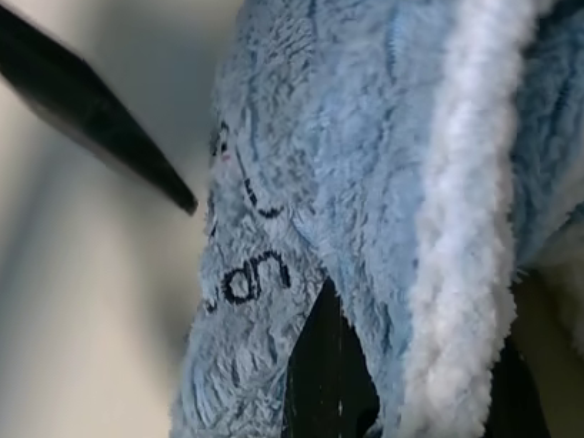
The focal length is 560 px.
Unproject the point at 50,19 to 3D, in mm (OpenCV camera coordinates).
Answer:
(-122, -102, 299)

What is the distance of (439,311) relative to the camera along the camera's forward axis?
0.237 ft

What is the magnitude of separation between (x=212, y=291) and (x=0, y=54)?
0.275 ft

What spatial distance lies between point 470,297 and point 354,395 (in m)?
0.024

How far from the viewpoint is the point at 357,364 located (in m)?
0.086

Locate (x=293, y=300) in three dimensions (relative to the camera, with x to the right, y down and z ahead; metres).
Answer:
(0.001, 0.017, 0.115)

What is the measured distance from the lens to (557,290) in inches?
3.98

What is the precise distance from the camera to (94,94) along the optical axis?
138 mm

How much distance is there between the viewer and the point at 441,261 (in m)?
0.074

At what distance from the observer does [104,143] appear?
0.137 metres

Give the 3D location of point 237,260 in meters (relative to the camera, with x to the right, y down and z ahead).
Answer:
(-0.012, 0.009, 0.125)

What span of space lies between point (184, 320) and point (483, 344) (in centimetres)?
13.3

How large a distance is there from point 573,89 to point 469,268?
1.57 inches

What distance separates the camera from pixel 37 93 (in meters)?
0.145

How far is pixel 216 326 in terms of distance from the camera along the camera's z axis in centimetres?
12.7

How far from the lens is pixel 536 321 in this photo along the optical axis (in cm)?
10.4
